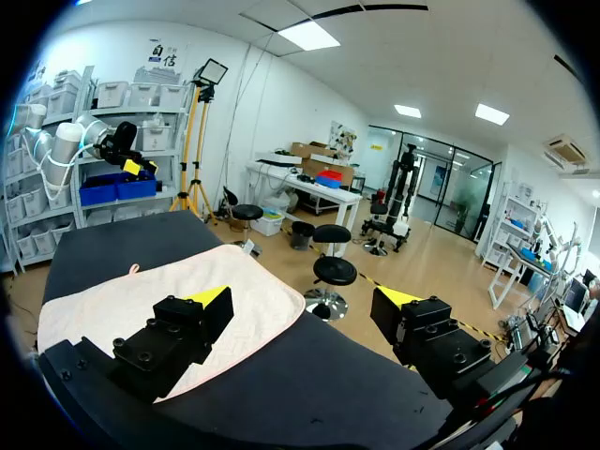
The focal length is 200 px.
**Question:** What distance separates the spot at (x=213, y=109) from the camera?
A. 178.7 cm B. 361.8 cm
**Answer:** A. 178.7 cm

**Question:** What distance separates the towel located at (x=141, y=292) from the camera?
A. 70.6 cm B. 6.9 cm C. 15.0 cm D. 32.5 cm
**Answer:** D. 32.5 cm

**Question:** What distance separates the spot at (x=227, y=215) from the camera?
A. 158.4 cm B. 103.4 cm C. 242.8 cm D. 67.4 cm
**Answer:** C. 242.8 cm

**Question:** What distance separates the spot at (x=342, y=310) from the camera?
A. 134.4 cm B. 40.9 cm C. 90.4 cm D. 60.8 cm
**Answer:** A. 134.4 cm

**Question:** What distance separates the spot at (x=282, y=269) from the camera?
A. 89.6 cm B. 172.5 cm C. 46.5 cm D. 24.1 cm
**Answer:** B. 172.5 cm

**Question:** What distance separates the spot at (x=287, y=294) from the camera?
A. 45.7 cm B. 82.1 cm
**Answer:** A. 45.7 cm

